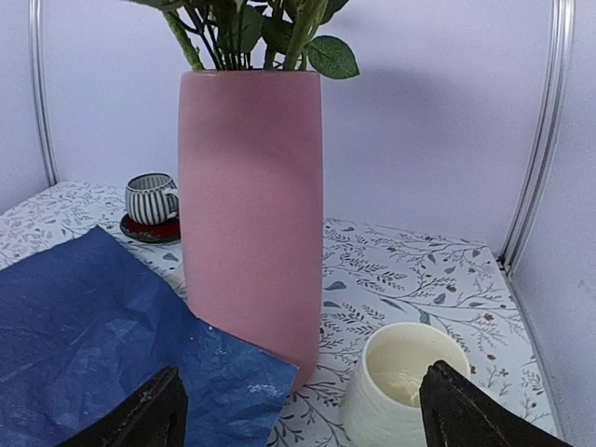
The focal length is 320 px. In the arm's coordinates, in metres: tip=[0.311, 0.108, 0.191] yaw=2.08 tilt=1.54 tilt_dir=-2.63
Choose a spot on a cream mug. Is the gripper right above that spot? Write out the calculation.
Cream mug: pixel (382, 414)
Where the gripper would land: below the image
Gap right in the image ~ 0.059 m
Gap up in the image ~ 0.050 m
Image right, in the arm's axes = (cos(yaw), sin(yaw)) = (cos(2.08), sin(2.08)) = (-0.487, 0.873)
Image up, in the arm's axes = (-sin(yaw), cos(yaw)) = (-0.873, -0.487)
Move = gap right * image right + gap up * image up = 0.059 * (-0.487, 0.873) + 0.050 * (-0.873, -0.487) = (-0.072, 0.027) m
Goal = tip + move = (0.311, 0.108) + (-0.072, 0.027) = (0.239, 0.135) m
Distance to move = sqrt((-0.072)**2 + 0.027**2) = 0.077 m
Lined up (within 0.02 m)? 0.077 >= 0.02, so no
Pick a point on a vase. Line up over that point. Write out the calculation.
Vase: pixel (251, 125)
Where the gripper would land: below the image
Gap right in the image ~ -0.027 m
Gap up in the image ~ 0.104 m
Image right, in the arm's axes = (cos(yaw), sin(yaw)) = (cos(2.08), sin(2.08)) = (-0.487, 0.873)
Image up, in the arm's axes = (-sin(yaw), cos(yaw)) = (-0.873, -0.487)
Move = gap right * image right + gap up * image up = -0.027 * (-0.487, 0.873) + 0.104 * (-0.873, -0.487) = (-0.078, -0.074) m
Goal = tip + move = (0.311, 0.108) + (-0.078, -0.074) = (0.233, 0.034) m
Distance to move = sqrt((-0.078)**2 + (-0.074)**2) = 0.108 m
Already lined up (within 0.02 m)? 0.108 >= 0.02, so no
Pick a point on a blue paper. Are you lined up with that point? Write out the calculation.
Blue paper: pixel (91, 323)
Where the gripper would land: below the image
Gap right in the image ~ -0.249 m
Gap up in the image ~ 0.164 m
Image right, in the arm's axes = (cos(yaw), sin(yaw)) = (cos(2.08), sin(2.08)) = (-0.487, 0.873)
Image up, in the arm's axes = (-sin(yaw), cos(yaw)) = (-0.873, -0.487)
Move = gap right * image right + gap up * image up = -0.249 * (-0.487, 0.873) + 0.164 * (-0.873, -0.487) = (-0.022, -0.297) m
Goal = tip + move = (0.311, 0.108) + (-0.022, -0.297) = (0.289, -0.189) m
Distance to move = sqrt((-0.022)**2 + (-0.297)**2) = 0.298 m
Lined up (within 0.02 m)? 0.298 >= 0.02, so no
